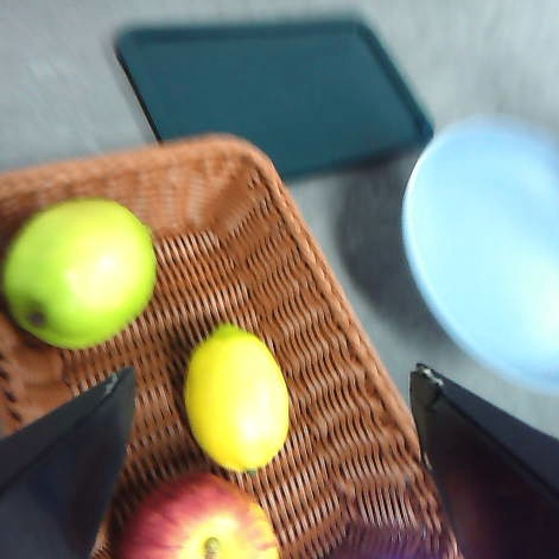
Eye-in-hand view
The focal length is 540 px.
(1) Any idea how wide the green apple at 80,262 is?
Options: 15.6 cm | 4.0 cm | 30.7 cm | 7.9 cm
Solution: 7.9 cm
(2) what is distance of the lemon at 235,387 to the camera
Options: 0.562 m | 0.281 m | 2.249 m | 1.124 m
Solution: 0.281 m
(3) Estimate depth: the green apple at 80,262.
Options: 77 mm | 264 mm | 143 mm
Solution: 264 mm
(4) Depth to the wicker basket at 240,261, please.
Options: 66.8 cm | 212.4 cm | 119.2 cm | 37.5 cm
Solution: 37.5 cm
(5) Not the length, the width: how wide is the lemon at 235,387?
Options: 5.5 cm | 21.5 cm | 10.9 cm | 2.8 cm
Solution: 5.5 cm
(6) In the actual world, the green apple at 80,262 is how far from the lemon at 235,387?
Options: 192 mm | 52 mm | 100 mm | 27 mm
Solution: 100 mm
